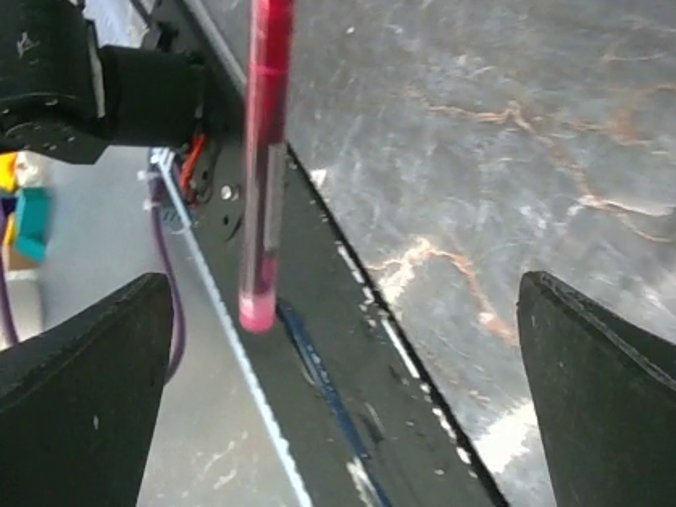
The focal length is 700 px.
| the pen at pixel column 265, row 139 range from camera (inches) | 6.2 |
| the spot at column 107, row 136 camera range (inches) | 15.8 |
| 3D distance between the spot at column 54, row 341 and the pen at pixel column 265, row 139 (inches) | 2.8 |
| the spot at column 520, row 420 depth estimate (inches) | 10.6 |
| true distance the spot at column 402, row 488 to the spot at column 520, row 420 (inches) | 3.2 |
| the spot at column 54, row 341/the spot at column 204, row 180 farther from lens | spot at column 204, row 180 |
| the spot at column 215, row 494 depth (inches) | 18.6 |
